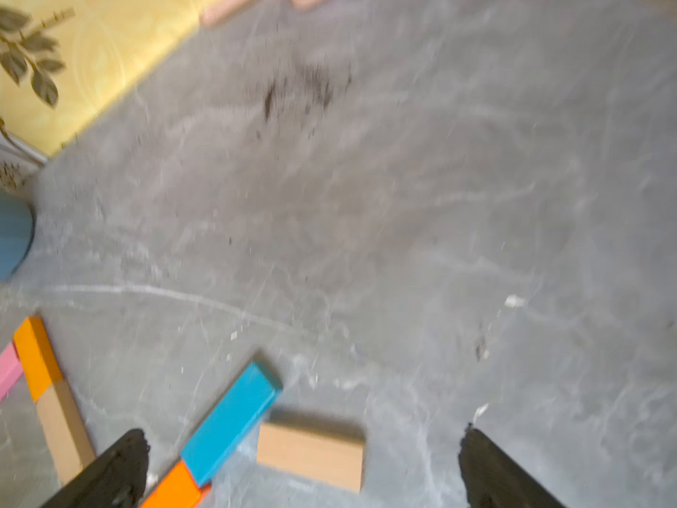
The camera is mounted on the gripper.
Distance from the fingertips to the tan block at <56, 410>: 12.8 inches.
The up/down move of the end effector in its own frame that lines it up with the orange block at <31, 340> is 5.3 inches down.
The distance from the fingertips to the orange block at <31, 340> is 15.0 inches.
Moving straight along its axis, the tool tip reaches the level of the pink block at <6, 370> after 7.9 inches.
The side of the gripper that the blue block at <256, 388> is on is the left.
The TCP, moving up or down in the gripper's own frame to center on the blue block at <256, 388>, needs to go 3.9 inches down.
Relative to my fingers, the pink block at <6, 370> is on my left.
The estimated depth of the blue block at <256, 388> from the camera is 9.5 inches.
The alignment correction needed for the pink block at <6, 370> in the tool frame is 12.7 inches left and 6.5 inches down.
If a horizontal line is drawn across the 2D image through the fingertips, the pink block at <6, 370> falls above it.
